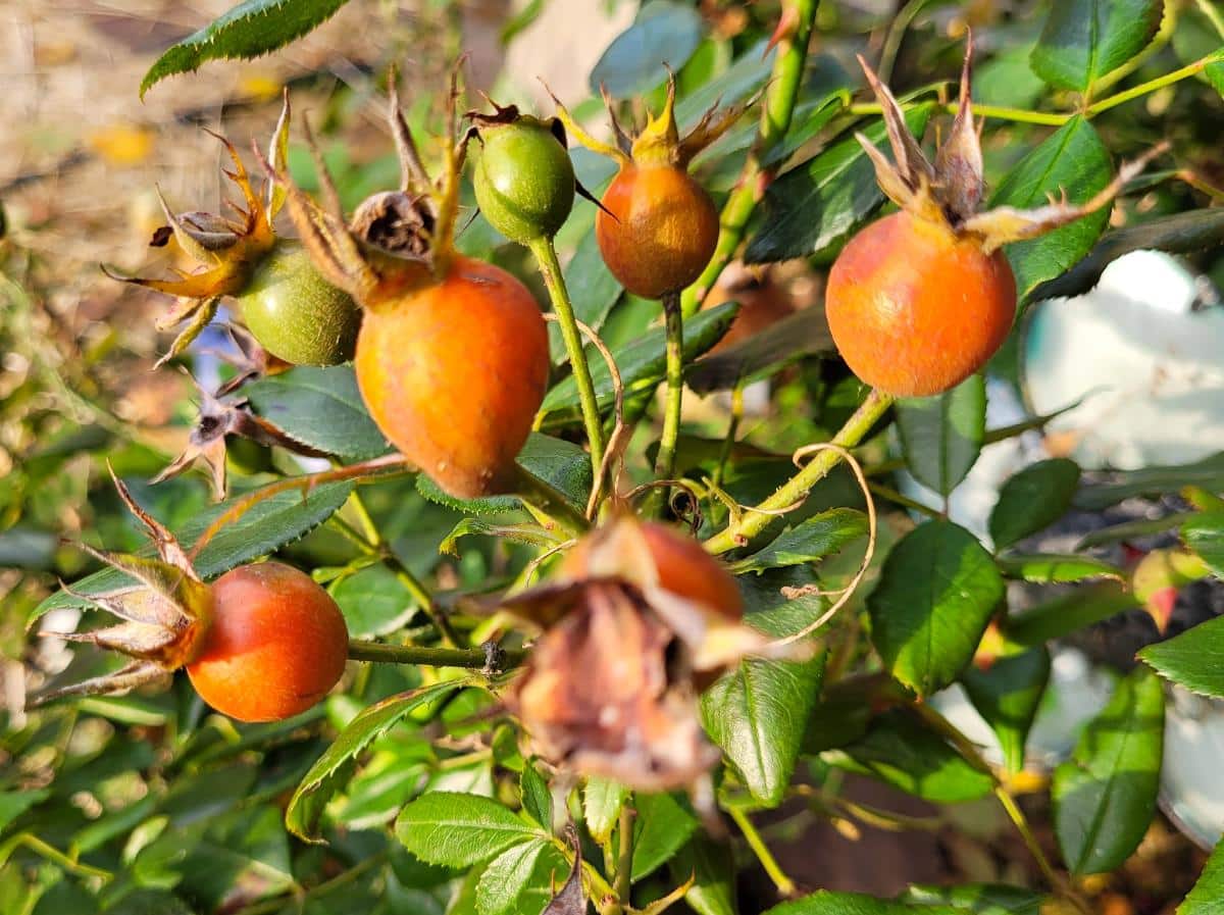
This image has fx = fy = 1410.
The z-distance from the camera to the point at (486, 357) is 12.6 cm.
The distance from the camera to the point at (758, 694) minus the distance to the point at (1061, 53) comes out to -4.1 cm.
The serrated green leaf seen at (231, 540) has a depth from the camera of 18.2 cm.
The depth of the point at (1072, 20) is 20.4 cm.
